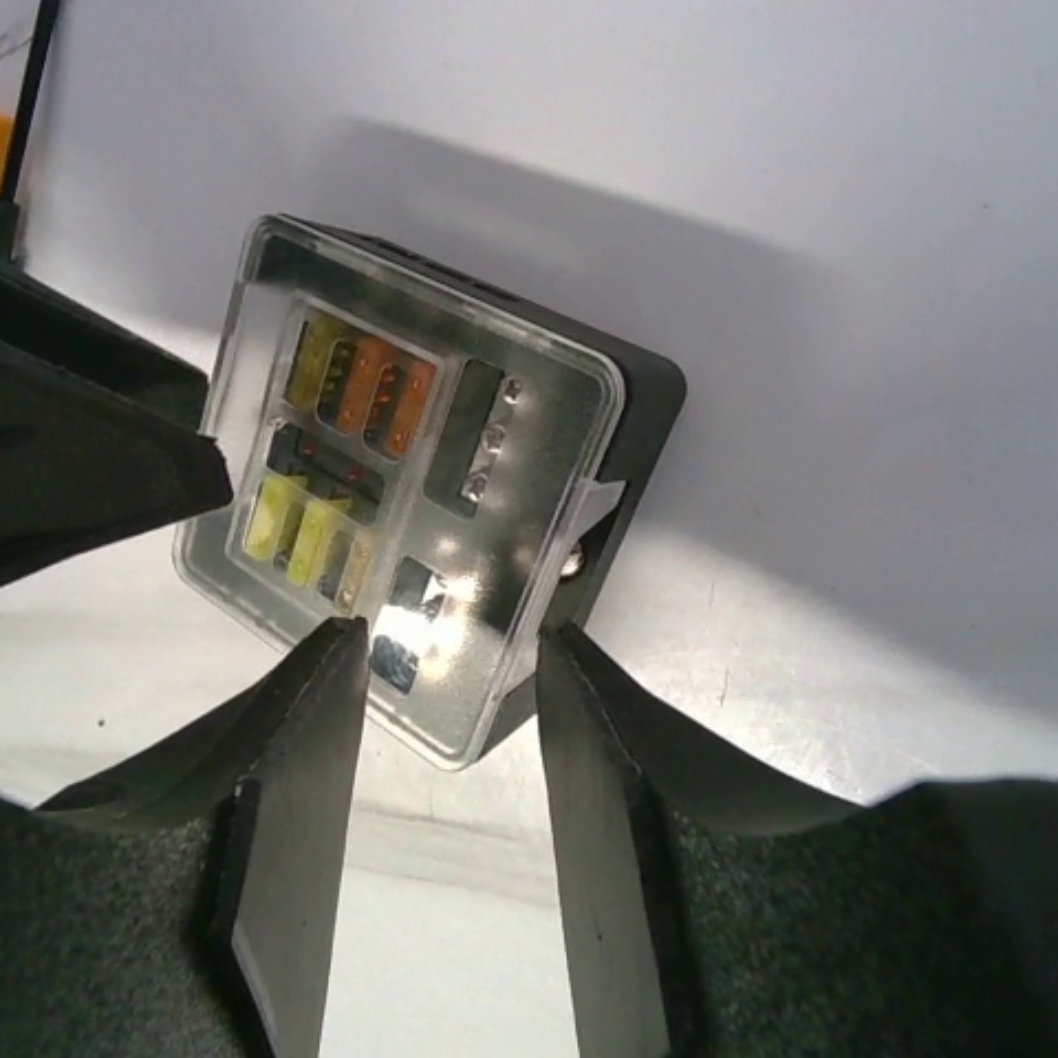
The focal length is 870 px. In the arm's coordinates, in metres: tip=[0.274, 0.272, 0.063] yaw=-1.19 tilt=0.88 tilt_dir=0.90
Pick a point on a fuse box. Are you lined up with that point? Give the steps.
Fuse box: at (417, 463)
Spot straight below the gripper: (468, 625)
Offset right in the image: about -0.012 m
Offset up in the image: about 0.030 m
Image right, in the arm's axes = (cos(yaw), sin(yaw)) = (cos(-1.19), sin(-1.19)) = (0.372, -0.928)
Image up, in the arm's axes = (-sin(yaw), cos(yaw)) = (0.928, 0.372)
Move = offset right * image right + offset up * image up = -0.012 * (0.372, -0.928) + 0.030 * (0.928, 0.372) = (0.023, 0.022) m
New position = tip + move = (0.274, 0.272) + (0.023, 0.022) = (0.297, 0.294) m
Distance to move = sqrt(0.023^2 + 0.022^2) = 0.032 m
Lined up (within 0.02 m)? 0.032 >= 0.02, so no
